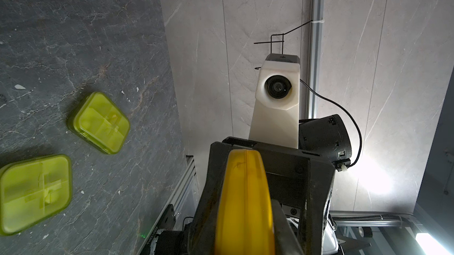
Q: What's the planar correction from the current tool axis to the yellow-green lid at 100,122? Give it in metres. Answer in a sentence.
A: The gripper should go 0.236 metres to the left and 0.057 metres down.
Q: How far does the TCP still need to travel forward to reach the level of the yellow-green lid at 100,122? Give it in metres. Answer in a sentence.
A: Ignoring sideways offset, the yellow-green lid at 100,122 is ahead of the fingertips along the gripper's axis by 0.189 metres.
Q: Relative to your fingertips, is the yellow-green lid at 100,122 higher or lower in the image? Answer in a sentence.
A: In the image, the yellow-green lid at 100,122 appears higher than the fingertips.
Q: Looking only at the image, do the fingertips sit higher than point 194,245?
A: Yes.
